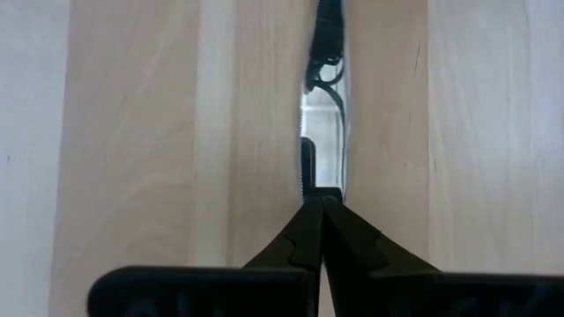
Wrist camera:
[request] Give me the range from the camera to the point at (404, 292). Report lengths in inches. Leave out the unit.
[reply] 1.6
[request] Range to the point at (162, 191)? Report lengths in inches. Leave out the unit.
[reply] 3.7
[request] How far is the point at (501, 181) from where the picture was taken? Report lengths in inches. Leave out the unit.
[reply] 4.3
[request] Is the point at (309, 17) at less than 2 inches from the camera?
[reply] no
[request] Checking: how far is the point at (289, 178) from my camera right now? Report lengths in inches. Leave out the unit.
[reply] 3.9
